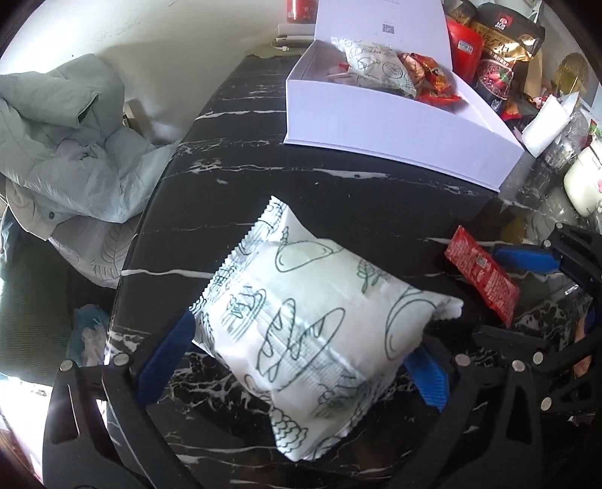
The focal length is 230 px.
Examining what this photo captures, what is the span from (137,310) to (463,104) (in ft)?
1.36

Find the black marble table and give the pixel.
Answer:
(263, 196)

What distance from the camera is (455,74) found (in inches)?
8.47

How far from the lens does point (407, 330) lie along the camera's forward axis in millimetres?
71

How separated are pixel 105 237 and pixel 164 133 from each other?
43.4 cm

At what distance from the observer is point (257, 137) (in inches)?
7.60

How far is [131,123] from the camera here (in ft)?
1.90

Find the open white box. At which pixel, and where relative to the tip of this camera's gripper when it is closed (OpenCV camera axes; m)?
[394, 125], offset (0.077, -0.124, 0.018)

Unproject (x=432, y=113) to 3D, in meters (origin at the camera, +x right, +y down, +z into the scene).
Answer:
(0.103, -0.095, 0.130)

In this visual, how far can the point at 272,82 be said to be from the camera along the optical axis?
26.6cm

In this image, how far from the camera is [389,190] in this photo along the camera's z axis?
0.524 ft

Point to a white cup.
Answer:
(582, 180)

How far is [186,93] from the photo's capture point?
0.54 m

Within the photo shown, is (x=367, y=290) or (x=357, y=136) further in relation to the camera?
(x=357, y=136)

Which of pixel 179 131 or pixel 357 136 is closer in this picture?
pixel 357 136

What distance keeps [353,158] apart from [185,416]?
8.40 inches

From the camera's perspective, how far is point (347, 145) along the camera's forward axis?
0.580 feet

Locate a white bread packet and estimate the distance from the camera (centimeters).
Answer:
[320,323], 7.7 centimeters

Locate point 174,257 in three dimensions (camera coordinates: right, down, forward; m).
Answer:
(-0.077, 0.011, 0.133)

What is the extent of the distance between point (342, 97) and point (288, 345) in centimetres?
15.8

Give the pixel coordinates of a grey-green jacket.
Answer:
(67,150)

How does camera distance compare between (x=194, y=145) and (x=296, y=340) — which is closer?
(x=296, y=340)
